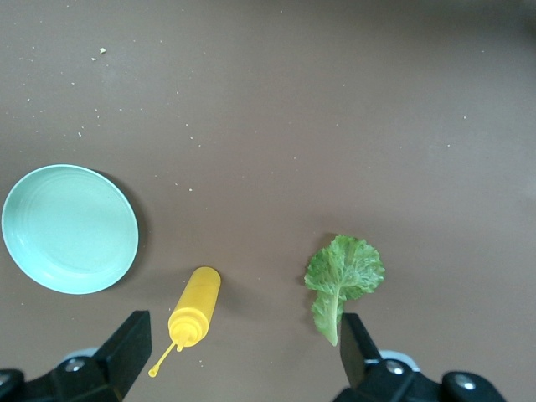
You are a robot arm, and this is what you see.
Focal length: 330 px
Q: In a frame centered on the yellow squeeze bottle at pixel (188, 322) with image x pointing right, is the x coordinate of the lettuce leaf positive or negative?
A: Positive.
Q: Splitting the picture with one vertical line so the yellow squeeze bottle at pixel (188, 322) and the lettuce leaf land on different sides, which side gets the lettuce leaf: left or right?
A: Right.
Q: If the image is split into two equal columns numbered 0 and 1 from the right, which holds the mint-green plate at pixel (69, 226), column 1 or column 0?
A: Column 1.
Q: Cropping away the half of the image without the mint-green plate at pixel (69, 226), which half would be kept, right or left?
A: Left.
